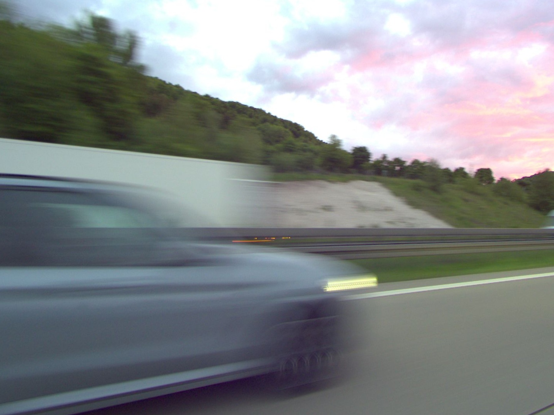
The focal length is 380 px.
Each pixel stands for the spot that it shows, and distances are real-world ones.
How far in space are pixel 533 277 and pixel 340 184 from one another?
166ft

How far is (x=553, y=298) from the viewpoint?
728 cm

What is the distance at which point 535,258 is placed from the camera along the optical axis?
42.9 ft

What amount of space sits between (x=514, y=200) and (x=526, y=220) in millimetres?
13660

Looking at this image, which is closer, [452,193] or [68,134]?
[68,134]

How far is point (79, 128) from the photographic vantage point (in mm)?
36960

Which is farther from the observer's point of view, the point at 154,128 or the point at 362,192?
the point at 362,192

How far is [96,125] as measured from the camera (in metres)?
37.3

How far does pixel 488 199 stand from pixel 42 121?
73335mm

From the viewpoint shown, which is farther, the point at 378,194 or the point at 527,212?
the point at 527,212

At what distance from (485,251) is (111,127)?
41449 mm

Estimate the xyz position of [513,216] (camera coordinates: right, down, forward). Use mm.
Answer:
(42552, 1509, 68056)

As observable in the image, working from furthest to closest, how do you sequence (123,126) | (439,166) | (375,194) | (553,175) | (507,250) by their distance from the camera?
1. (553,175)
2. (439,166)
3. (375,194)
4. (123,126)
5. (507,250)

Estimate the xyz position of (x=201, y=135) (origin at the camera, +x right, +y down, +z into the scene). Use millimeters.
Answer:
(-10366, -9511, 52896)

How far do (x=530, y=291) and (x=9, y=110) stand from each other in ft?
153

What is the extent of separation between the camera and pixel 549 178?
7770cm

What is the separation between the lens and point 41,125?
37.8 metres

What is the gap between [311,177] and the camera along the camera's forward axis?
59.7 m

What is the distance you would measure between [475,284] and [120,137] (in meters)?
44.1

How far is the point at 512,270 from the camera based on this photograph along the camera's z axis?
11.1 m

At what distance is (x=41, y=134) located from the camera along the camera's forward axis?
123 feet

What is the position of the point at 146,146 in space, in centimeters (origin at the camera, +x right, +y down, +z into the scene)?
(-1413, -637, 4141)

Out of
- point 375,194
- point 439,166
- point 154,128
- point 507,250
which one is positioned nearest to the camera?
point 507,250
